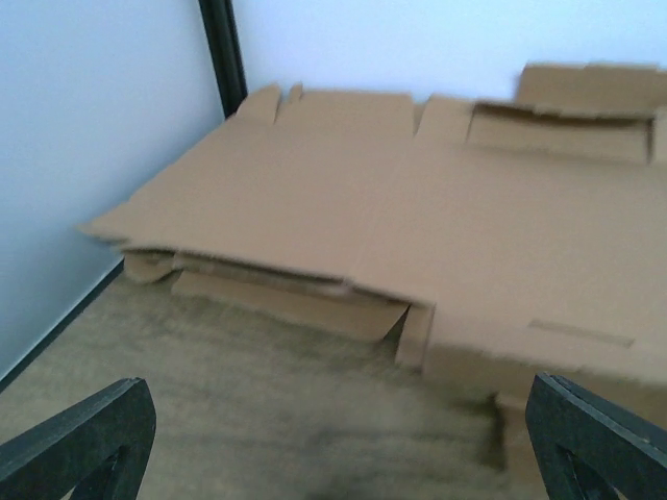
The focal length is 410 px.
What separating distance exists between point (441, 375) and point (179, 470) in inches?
5.92

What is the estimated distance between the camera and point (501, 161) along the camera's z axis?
42.5 centimetres

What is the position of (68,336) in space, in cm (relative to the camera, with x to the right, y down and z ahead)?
(-18.6, 5.7, 27.9)

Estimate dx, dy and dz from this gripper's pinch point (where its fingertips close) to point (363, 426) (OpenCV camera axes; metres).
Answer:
(0.013, 0.060, 0.127)

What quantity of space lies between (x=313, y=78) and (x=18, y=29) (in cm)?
31.5

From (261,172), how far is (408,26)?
0.238 m

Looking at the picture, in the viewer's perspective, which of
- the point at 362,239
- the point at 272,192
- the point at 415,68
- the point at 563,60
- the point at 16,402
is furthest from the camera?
the point at 415,68

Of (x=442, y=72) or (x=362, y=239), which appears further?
(x=442, y=72)

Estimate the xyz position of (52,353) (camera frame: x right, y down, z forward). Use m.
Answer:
(-0.189, 0.066, 0.268)

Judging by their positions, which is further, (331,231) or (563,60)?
(563,60)

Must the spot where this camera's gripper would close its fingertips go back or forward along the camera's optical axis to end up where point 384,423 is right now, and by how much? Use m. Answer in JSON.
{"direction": "forward", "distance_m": 0.128}

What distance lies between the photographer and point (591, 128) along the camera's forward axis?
17.34 inches

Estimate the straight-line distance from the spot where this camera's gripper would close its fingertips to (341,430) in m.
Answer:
0.141

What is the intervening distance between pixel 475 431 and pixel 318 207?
0.745ft

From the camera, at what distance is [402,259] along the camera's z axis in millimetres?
314

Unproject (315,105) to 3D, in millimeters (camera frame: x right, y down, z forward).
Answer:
(-29, -190, 523)

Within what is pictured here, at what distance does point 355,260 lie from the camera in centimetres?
31.5

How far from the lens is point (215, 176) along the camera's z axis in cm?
42.3

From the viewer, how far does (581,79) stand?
428 millimetres

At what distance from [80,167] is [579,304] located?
420 mm

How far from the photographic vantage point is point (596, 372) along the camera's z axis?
23.0 centimetres

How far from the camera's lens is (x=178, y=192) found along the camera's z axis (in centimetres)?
40.0

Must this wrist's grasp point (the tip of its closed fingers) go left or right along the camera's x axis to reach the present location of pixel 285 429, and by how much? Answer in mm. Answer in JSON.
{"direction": "left", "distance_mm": 29}

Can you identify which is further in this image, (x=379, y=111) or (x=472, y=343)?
(x=379, y=111)

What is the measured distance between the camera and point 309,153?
454 millimetres

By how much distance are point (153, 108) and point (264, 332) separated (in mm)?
304

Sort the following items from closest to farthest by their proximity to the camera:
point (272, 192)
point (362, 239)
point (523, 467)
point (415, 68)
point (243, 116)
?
point (523, 467) → point (362, 239) → point (272, 192) → point (415, 68) → point (243, 116)
